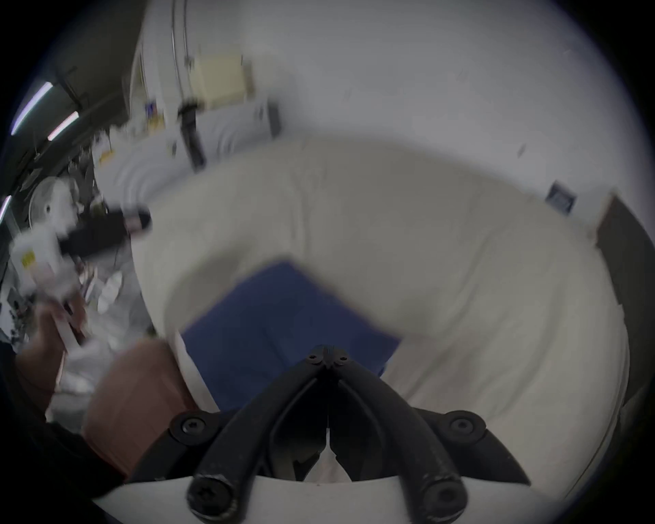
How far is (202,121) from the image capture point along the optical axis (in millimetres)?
761

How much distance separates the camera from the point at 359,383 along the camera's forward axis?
70 millimetres

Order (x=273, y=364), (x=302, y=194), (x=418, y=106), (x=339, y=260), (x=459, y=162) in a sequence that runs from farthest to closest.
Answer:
(x=418, y=106), (x=459, y=162), (x=302, y=194), (x=339, y=260), (x=273, y=364)

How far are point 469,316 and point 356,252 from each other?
17.8 centimetres

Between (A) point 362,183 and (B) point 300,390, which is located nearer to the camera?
(B) point 300,390

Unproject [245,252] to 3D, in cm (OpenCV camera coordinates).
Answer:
(-13.5, -1.6, 30.2)

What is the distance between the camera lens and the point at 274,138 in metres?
0.718

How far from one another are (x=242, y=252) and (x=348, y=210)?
0.197 m

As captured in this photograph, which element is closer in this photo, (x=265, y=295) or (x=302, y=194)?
(x=265, y=295)

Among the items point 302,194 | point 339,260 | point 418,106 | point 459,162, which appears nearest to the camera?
point 339,260

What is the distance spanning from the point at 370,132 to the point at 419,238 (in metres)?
0.636

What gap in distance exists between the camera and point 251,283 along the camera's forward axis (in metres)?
0.258

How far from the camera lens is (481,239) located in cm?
26.5

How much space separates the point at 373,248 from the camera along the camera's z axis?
278mm

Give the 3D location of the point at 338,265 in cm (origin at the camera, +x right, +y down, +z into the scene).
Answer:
(1.6, 0.5, 26.6)

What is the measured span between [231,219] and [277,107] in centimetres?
124.3

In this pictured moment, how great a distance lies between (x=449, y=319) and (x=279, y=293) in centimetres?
21.8

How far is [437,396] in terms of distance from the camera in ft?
0.496

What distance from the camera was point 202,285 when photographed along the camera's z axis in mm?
272

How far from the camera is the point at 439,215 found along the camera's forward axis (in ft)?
1.014

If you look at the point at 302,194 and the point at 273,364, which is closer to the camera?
the point at 273,364

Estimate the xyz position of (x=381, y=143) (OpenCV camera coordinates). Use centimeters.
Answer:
(18.4, -40.7, 56.7)

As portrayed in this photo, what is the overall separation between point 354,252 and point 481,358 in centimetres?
22.4
